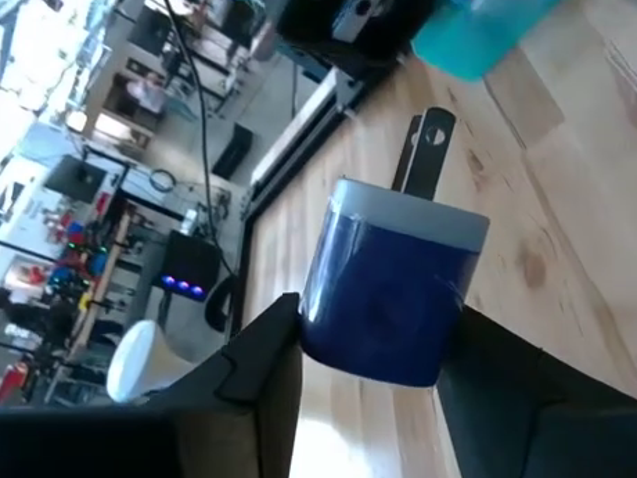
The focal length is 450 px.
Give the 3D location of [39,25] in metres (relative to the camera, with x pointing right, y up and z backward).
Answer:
(-2.534, 1.937, -4.112)

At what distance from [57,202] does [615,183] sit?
4336 mm

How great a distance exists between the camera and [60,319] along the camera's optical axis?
3.624 metres

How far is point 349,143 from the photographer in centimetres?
65.0

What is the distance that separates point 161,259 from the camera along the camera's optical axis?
3597 mm

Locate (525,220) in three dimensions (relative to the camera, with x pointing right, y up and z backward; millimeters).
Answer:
(155, 13, -332)

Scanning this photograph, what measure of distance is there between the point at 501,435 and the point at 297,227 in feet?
2.058

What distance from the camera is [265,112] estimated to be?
13.731 ft

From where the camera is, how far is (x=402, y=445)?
13.77 inches

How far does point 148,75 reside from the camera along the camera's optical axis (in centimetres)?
455.0

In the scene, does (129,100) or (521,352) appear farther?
(129,100)

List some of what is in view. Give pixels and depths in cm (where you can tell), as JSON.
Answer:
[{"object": "black strip", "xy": [424, 144]}, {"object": "pale grey cap", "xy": [410, 214], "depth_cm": 7.8}]

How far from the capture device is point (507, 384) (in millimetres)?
66

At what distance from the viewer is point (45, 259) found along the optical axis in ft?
12.237

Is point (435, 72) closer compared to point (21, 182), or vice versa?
point (435, 72)

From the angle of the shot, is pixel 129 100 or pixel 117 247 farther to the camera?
pixel 129 100

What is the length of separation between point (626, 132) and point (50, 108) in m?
4.735

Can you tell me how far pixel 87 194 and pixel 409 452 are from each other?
4147 millimetres
